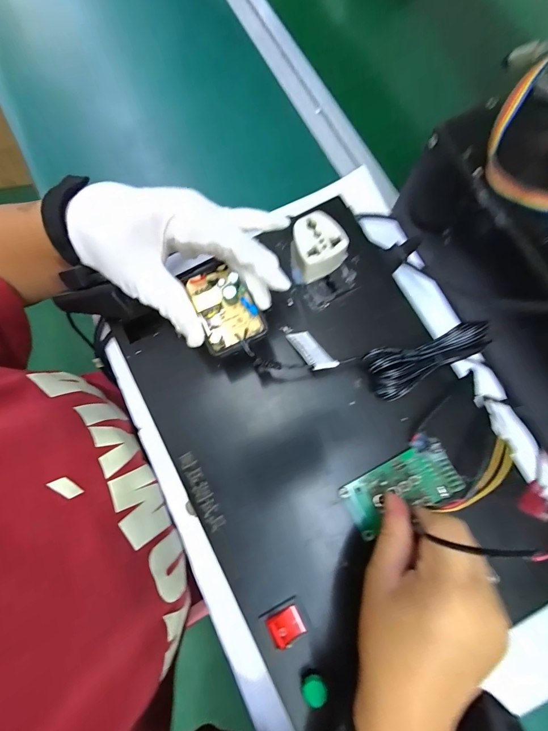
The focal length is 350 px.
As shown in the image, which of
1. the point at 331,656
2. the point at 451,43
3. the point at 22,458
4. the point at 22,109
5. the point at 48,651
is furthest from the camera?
the point at 451,43

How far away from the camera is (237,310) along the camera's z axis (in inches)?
9.00

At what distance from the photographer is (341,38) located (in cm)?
101.6

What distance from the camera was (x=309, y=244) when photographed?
256 mm

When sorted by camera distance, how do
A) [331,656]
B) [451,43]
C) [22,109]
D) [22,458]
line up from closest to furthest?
[22,458], [331,656], [22,109], [451,43]

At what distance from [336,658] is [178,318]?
254 millimetres

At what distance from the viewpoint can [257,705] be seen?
10.95 inches

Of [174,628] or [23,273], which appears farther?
[23,273]

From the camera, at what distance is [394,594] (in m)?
0.190

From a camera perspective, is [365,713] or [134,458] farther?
[134,458]

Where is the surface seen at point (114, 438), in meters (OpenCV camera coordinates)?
(-0.126, 0.058, 0.273)

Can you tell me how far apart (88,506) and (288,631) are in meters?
0.161

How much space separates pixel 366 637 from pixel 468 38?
1.104 meters

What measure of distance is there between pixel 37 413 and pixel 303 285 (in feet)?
0.711

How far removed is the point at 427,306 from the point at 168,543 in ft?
1.003

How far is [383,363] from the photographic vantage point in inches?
9.73

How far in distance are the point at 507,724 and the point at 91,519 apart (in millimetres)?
282

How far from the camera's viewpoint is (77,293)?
0.841ft

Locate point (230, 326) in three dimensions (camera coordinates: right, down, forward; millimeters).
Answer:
(-28, -25, 226)

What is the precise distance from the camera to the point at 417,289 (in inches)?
12.74

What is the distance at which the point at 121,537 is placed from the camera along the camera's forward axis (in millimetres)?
247

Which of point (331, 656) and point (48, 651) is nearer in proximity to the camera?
point (48, 651)

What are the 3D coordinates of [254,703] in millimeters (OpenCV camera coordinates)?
(-16, 274, 280)
